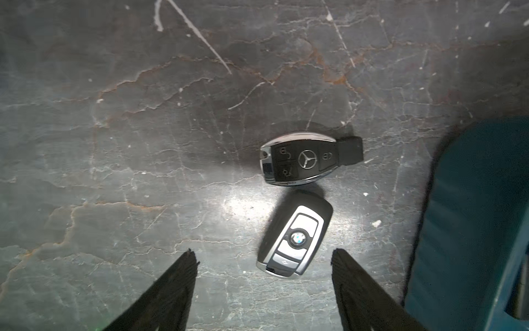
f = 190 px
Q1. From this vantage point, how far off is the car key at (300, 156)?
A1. 13.1 centimeters

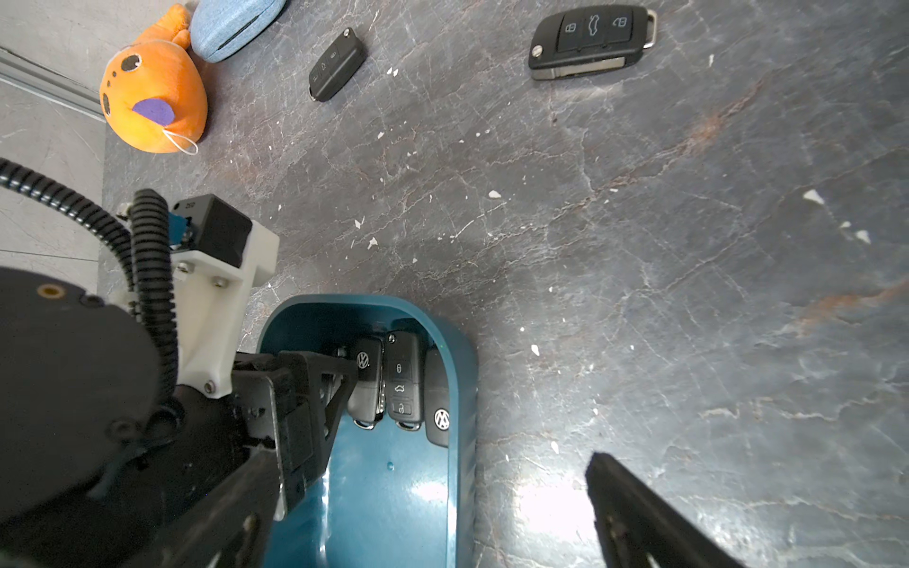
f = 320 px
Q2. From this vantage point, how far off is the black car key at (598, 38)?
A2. 18.9 centimeters

